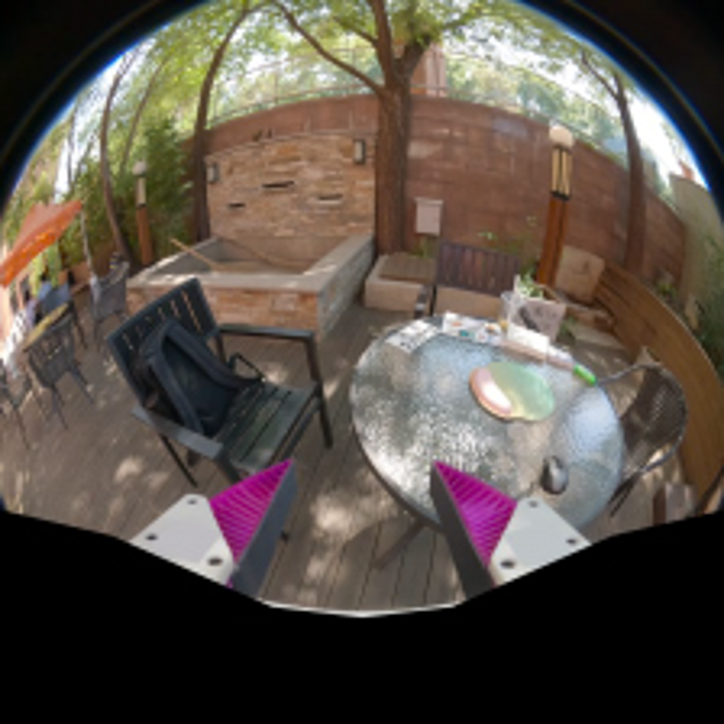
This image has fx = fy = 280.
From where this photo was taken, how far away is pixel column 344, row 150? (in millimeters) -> 2721 mm.
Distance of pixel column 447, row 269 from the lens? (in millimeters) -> 1500 mm.
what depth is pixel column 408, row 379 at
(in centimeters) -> 69.0 cm.
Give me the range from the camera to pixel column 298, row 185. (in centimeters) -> 310.4 cm.
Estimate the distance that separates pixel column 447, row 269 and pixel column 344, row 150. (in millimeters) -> 2480 mm.
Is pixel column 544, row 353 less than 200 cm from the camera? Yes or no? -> Yes.
